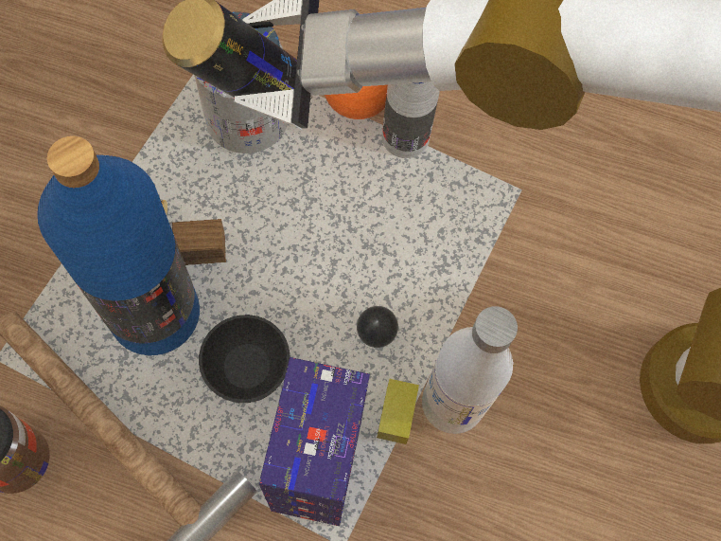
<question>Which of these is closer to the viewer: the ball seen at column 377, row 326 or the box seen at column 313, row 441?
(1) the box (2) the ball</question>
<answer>(1)</answer>
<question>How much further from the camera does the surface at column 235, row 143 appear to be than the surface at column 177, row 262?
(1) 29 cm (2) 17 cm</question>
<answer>(2)</answer>
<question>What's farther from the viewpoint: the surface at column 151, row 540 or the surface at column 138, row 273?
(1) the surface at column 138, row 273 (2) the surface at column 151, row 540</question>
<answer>(2)</answer>
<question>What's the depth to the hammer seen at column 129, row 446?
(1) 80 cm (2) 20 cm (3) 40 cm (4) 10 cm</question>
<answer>(1)</answer>
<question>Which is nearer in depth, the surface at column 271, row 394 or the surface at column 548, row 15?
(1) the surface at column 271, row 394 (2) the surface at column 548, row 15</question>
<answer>(2)</answer>
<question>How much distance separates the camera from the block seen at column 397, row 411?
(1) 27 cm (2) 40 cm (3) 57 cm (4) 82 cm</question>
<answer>(4)</answer>
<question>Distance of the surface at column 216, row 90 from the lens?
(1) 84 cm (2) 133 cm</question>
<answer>(1)</answer>
